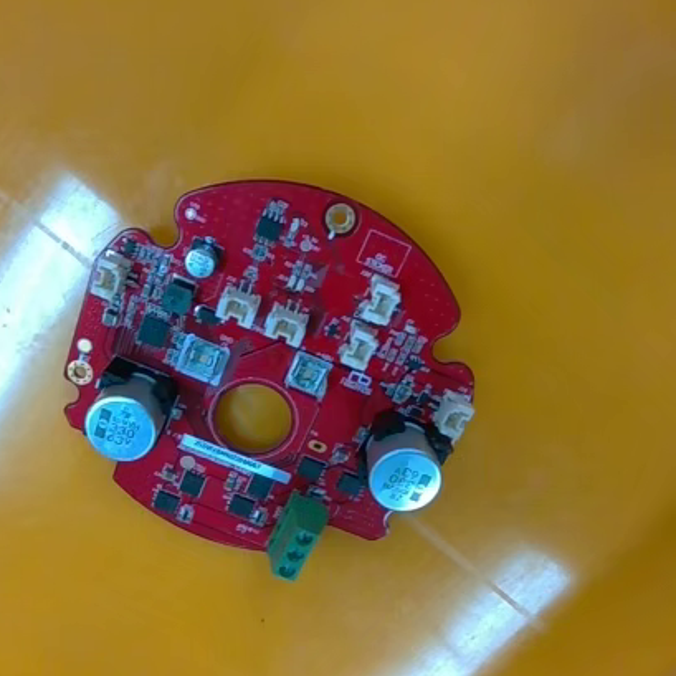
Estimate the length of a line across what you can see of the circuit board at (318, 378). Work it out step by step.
Actual size ≈ 8.9 cm
Edges: (82, 311), (465, 421)
Apparent size = √((465 - 82)² + (421 - 311)²) = 398 px
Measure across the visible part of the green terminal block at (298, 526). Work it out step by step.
Actual size ≈ 2.1 cm
Edges: (276, 573), (313, 498)
Apparent size = √((313 - 276)² + (573 - 498)²) = 84 px
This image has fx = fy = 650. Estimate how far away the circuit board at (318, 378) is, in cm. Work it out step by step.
Depth = focal length × actual size / apparent size = 650 × 8.9 / 398 = 14.5 cm
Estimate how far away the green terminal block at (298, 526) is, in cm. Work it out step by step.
Depth = focal length × actual size / apparent size = 650 × 2.1 / 84 = 16.2 cm
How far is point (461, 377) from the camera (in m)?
0.147
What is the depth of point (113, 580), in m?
0.178
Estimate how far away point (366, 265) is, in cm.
13.8
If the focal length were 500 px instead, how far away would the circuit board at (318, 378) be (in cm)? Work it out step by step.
Depth = focal length × actual size / apparent size = 500 × 8.9 / 398 = 11.2 cm
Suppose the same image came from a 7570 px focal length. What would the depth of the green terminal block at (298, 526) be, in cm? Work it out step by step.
Depth = focal length × actual size / apparent size = 7570 × 2.1 / 84 = 189.2 cm
